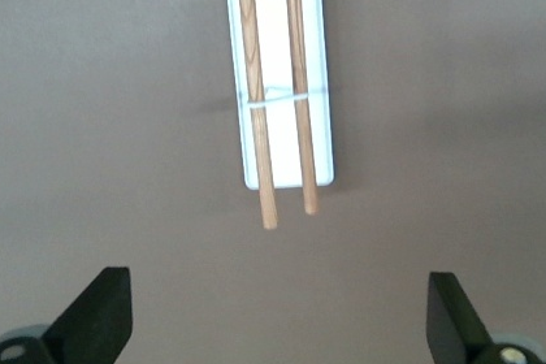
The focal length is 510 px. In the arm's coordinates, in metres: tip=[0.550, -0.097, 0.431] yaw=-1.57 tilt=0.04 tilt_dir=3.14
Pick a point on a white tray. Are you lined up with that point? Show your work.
White tray: pixel (280, 79)
Going straight down, the gripper lands at: (301, 129)
Error right in the picture: about -0.026 m
Error up in the picture: about 0.043 m
Picture right, in the arm's axes = (cos(yaw), sin(yaw)) = (cos(-1.57), sin(-1.57)) = (0.001, -1.000)
Picture up, in the arm's axes = (-sin(yaw), cos(yaw)) = (1.000, 0.001)
Move = error right * picture right + error up * picture up = -0.026 * (0.001, -1.000) + 0.043 * (1.000, 0.001) = (0.043, 0.026) m
Target = tip + move = (0.550, -0.097) + (0.043, 0.026) = (0.593, -0.071) m
Length of the move = sqrt(0.043^2 + 0.026^2) = 0.050 m
Lined up (within 0.02 m)? 0.050 >= 0.02, so no
